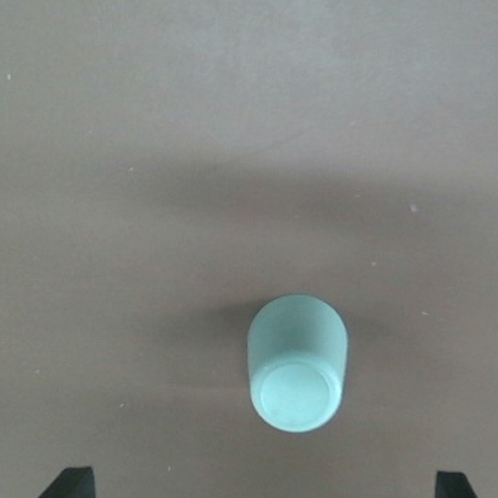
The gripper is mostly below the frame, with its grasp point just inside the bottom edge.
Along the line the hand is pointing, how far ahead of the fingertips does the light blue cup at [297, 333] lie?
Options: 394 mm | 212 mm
212 mm
